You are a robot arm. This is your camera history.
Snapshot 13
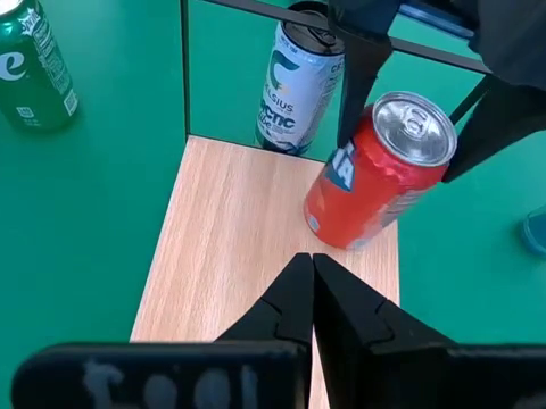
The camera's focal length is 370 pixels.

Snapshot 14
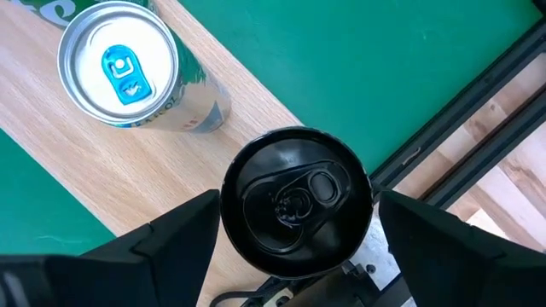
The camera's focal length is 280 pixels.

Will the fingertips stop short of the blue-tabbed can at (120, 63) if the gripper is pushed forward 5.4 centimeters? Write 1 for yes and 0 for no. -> 0
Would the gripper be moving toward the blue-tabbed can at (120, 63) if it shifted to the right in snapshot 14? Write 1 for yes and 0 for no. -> 0
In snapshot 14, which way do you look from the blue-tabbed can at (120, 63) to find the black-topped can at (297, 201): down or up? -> down
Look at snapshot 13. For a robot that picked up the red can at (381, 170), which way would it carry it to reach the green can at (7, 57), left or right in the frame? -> left
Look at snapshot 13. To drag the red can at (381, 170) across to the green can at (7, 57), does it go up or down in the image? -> up
